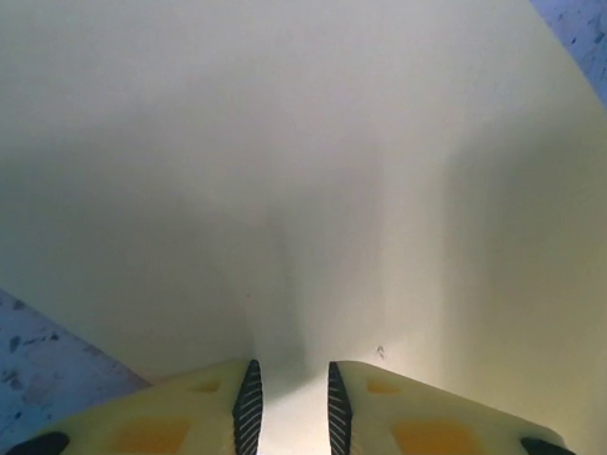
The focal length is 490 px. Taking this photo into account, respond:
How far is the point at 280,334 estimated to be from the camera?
94 millimetres

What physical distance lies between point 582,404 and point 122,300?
0.150m

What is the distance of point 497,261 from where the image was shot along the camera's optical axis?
118 millimetres

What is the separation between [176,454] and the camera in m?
0.060

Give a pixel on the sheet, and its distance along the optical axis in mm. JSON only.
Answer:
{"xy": [261, 93], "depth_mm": 78}

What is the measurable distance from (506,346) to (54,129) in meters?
0.117

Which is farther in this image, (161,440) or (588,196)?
(588,196)

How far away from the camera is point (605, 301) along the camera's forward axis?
0.487ft

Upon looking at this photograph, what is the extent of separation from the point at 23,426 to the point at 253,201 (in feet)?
0.168

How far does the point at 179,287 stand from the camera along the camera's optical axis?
8.1 cm

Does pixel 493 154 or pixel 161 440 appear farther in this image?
pixel 493 154

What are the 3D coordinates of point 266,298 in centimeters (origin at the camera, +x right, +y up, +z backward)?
(-0.7, -1.3, -9.0)

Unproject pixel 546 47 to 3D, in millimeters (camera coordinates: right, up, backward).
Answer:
(53, 40, -107)

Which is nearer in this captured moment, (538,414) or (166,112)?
(166,112)

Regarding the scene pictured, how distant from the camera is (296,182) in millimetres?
86

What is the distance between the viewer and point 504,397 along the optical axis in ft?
0.443

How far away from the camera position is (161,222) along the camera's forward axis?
7.6 cm

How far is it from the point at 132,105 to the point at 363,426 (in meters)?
0.055
